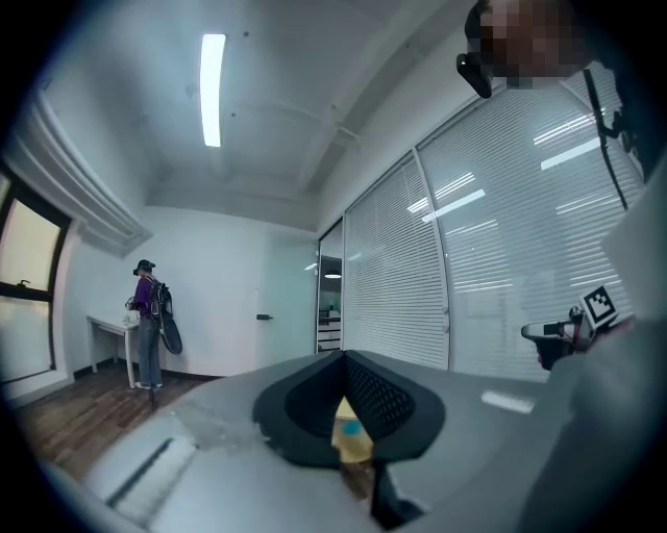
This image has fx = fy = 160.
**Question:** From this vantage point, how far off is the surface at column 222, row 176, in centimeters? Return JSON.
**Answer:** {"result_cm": 203.9}

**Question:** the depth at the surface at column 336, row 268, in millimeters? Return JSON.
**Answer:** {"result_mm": 3207}

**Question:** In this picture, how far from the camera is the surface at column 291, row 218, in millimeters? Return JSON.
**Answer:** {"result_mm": 2634}

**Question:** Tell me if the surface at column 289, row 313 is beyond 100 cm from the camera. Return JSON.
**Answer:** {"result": true}

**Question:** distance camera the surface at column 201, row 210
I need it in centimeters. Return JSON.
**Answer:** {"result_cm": 195.5}

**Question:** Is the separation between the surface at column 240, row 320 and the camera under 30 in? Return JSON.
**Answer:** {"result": false}

